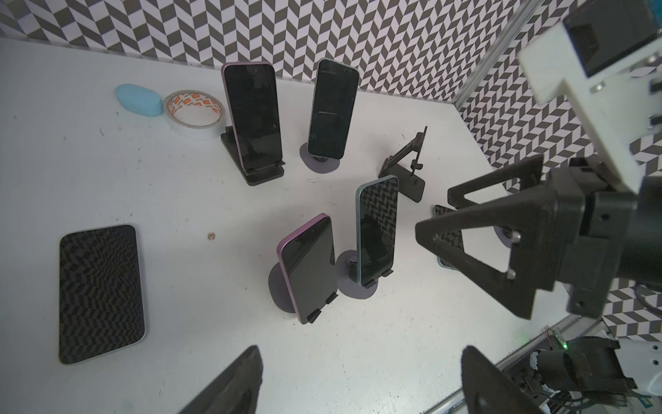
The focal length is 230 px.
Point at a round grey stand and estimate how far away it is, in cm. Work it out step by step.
Position in the image: (322, 167)
Edges: (299, 151), (334, 170)
Size in pixels = sqrt((334 - 299)**2 + (170 - 151)**2) = 40 px
Real size ~ 8.2 cm
Depth = focal length * real size / size in pixels = 230 * 8.2 / 40 = 47.1 cm
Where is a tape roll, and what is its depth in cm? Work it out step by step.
Position in the image: (194, 111)
Edges: (191, 138), (197, 90)
Size in pixels = sqrt((197 - 191)**2 + (138 - 90)**2) = 48 px
Real size ~ 9.4 cm
Depth = focal length * real size / size in pixels = 230 * 9.4 / 48 = 45.0 cm
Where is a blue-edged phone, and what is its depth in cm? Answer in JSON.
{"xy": [378, 193], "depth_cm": 30.0}
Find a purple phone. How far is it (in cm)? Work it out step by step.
Position in the image: (249, 78)
Edges: (231, 119), (277, 110)
Size in pixels = sqrt((277 - 231)**2 + (119 - 110)**2) = 47 px
Real size ~ 7.1 cm
Depth = focal length * real size / size in pixels = 230 * 7.1 / 47 = 34.7 cm
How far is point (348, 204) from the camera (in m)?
0.478
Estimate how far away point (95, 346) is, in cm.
25.5
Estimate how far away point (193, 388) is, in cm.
27.3
